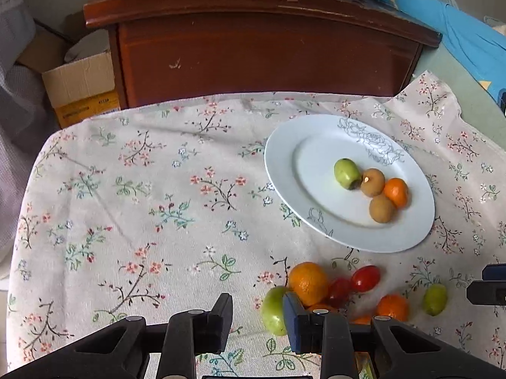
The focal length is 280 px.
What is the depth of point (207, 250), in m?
0.235
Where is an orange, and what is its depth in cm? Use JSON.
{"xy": [309, 283], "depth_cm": 20.0}
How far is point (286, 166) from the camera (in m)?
0.286
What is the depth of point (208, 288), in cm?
21.7
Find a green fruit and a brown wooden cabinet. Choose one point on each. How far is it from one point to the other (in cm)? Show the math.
Green fruit: at (272, 309), depth: about 19.3 cm
Brown wooden cabinet: at (265, 45), depth: about 29.1 cm
Offset in the image plane: about 28.0 cm
Depth offset = 29.1 - 19.3 = 9.8 cm
Straight-line distance = sqrt(offset in the image plane^2 + depth offset^2) = sqrt(28.0^2 + 9.8^2) = 29.7 cm
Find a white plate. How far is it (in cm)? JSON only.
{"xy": [284, 159], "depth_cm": 29.2}
